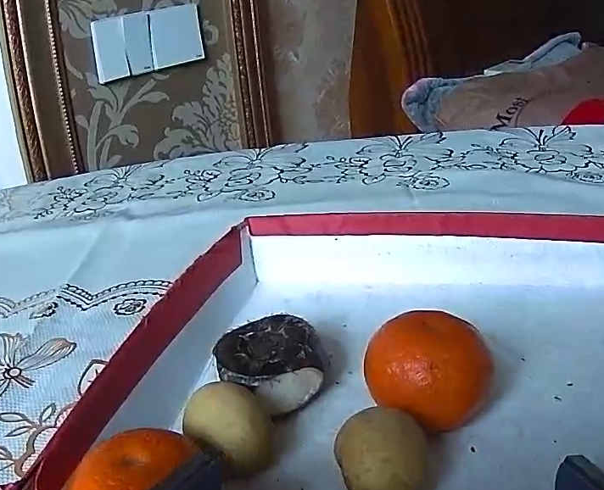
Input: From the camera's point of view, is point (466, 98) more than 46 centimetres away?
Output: Yes
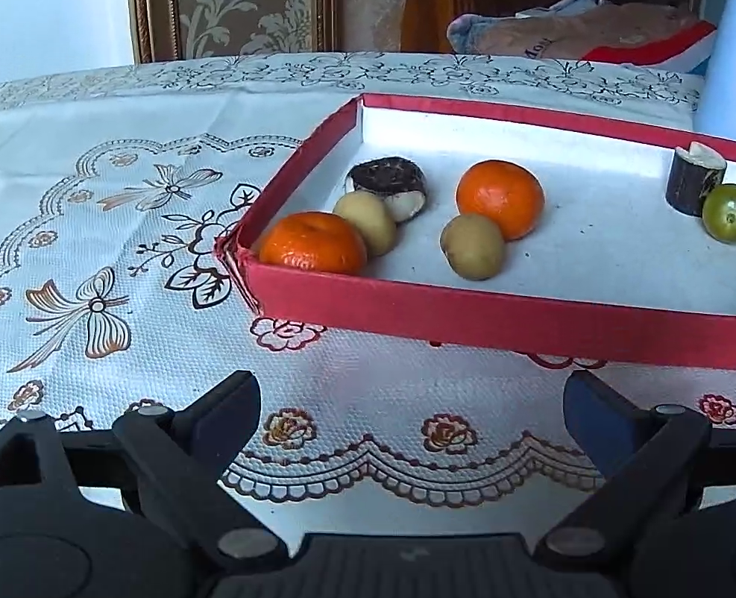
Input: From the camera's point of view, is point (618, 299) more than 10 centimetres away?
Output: Yes
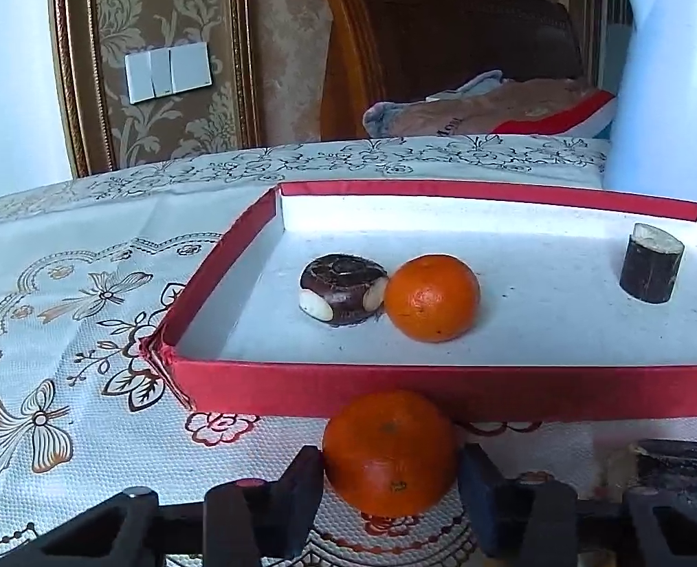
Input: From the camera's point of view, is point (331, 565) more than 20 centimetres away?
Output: No
